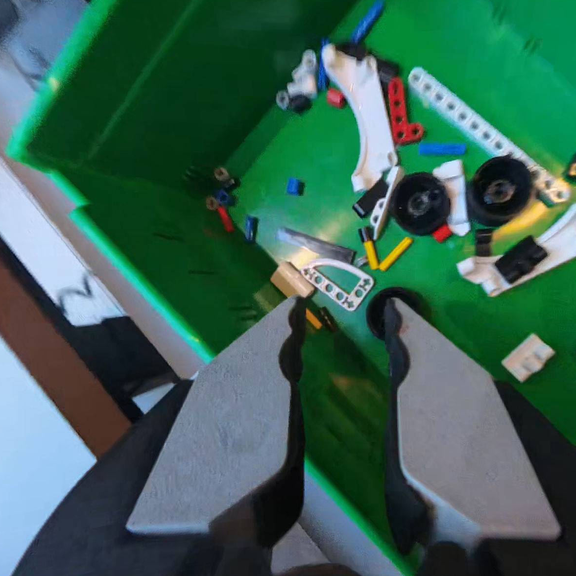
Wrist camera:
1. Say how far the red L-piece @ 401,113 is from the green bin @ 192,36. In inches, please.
Straight line: 4.1 inches.
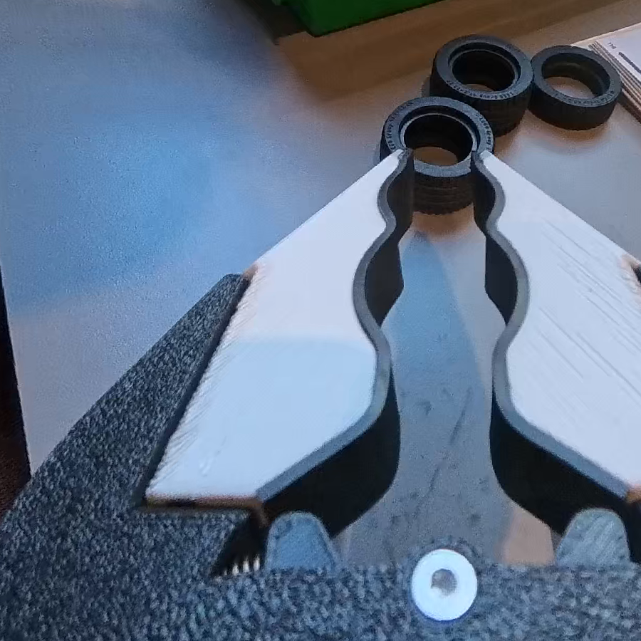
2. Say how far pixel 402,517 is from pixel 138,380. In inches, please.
Straight line: 4.2 inches.
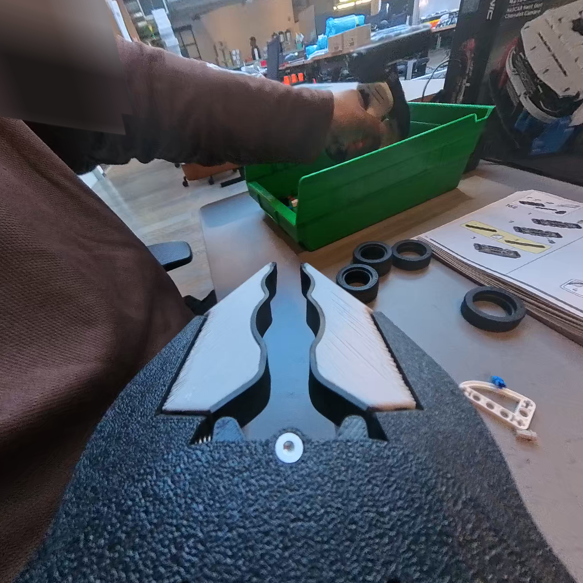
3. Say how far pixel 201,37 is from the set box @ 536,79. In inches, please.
Straight line: 237.7 inches.
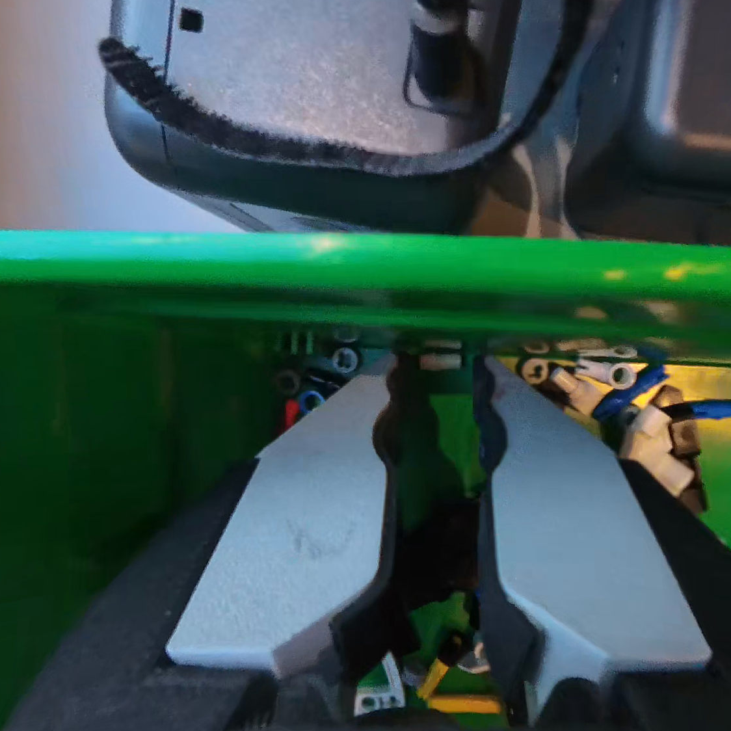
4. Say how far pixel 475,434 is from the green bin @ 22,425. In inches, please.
Straight line: 4.3 inches.
